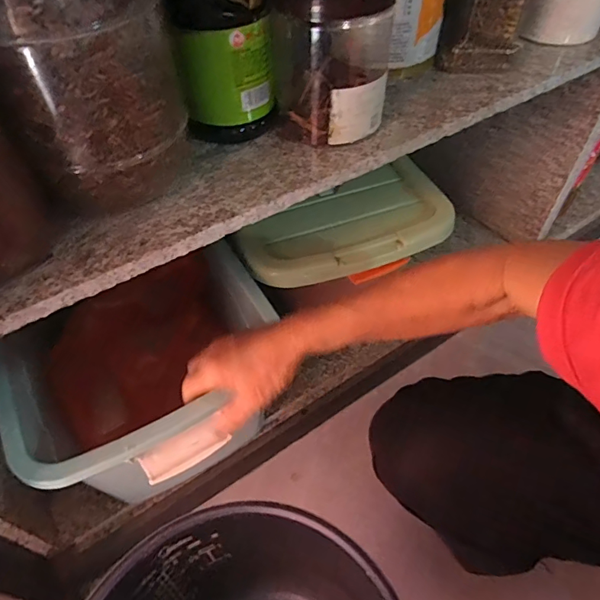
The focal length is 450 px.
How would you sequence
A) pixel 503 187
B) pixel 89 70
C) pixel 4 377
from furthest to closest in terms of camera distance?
pixel 503 187 → pixel 4 377 → pixel 89 70

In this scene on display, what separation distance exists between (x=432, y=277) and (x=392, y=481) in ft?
0.54

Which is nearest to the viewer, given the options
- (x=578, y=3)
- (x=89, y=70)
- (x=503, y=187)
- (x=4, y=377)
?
(x=89, y=70)

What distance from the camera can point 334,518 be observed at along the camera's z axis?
24.56 inches

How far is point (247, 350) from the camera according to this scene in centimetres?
37.7

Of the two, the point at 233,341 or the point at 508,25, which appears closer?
the point at 233,341

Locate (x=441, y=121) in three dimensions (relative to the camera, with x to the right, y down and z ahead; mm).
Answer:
(134, -170, 426)

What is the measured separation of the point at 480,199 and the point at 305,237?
441mm

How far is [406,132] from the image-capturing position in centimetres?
41.9

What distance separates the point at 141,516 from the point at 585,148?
0.78 meters

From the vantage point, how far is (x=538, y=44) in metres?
0.53

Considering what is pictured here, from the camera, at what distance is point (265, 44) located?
0.36 meters

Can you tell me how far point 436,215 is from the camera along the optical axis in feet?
1.87

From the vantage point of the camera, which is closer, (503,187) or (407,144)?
(407,144)

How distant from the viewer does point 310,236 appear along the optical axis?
22.05 inches

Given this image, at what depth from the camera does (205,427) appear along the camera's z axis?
1.449 feet

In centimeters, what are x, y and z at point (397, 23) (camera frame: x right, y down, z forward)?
(8.7, -24.5, 39.5)

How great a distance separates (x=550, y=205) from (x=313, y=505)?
0.59m

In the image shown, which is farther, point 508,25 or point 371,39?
point 508,25

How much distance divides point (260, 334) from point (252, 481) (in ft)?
1.14

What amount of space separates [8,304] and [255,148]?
0.773 ft

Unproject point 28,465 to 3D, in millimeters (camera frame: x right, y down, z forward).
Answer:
(-229, 140, 379)

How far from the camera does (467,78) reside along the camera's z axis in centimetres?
47.8
